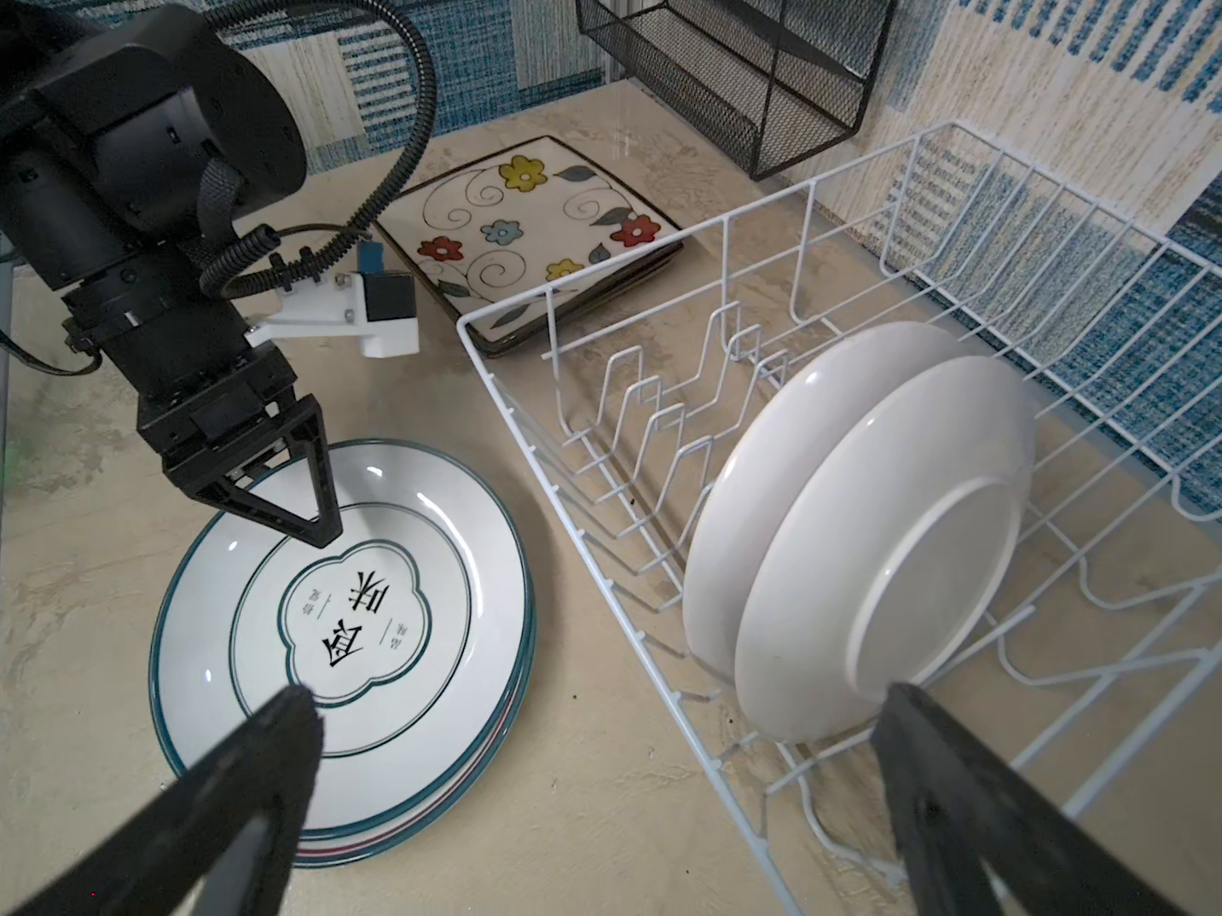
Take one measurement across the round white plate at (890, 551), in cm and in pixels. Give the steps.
Physical span ≈ 18.5 cm
Edges: (770, 735), (1013, 370)
Span in pixels = √((1013 - 770)² + (735 - 370)²) = 438 px
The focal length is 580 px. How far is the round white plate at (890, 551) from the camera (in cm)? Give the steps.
Distance = focal length × physical span / span in pixels = 580 × 18.5 / 438 = 24.5 cm
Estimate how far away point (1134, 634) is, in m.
0.352
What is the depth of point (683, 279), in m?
0.540
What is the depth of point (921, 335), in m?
0.248
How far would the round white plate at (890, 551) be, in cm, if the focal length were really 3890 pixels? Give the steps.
Distance = focal length × physical span / span in pixels = 3890 × 18.5 / 438 = 164.3 cm
